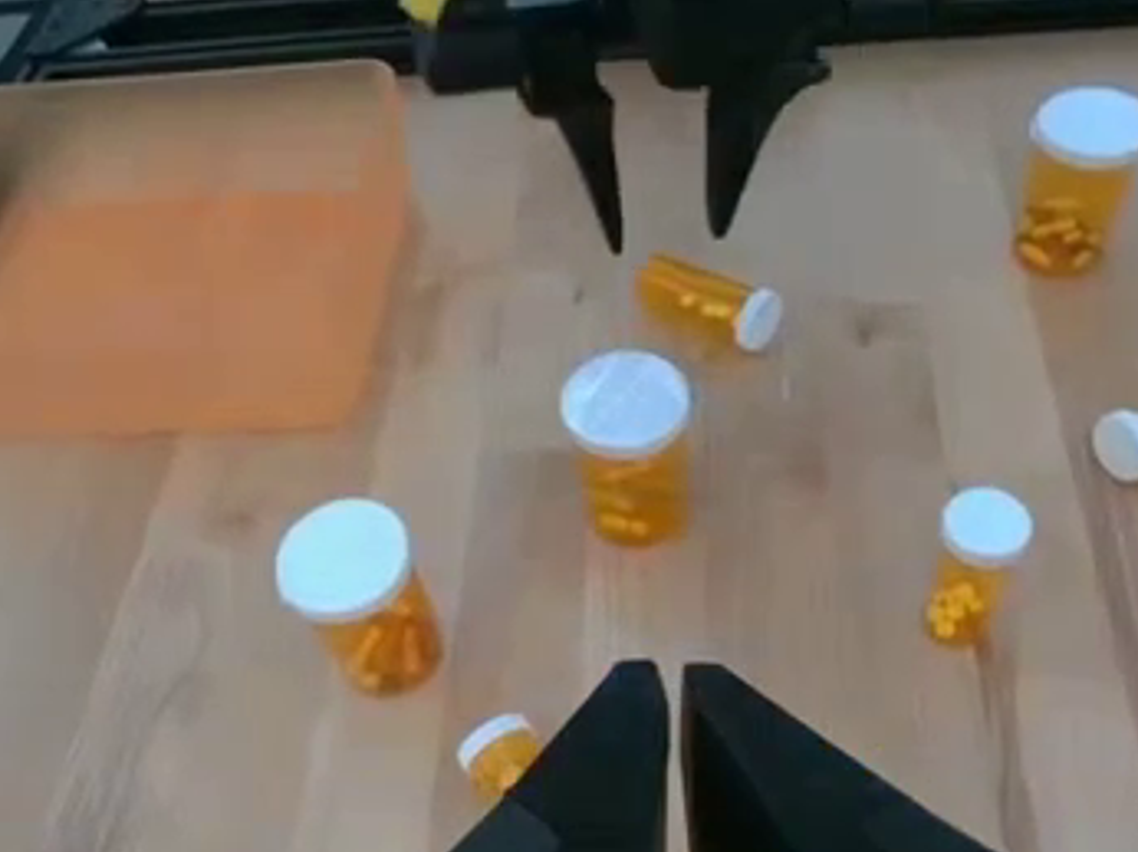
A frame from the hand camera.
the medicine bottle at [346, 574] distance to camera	34.1 cm
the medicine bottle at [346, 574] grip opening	3.8 cm
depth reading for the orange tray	55.1 cm
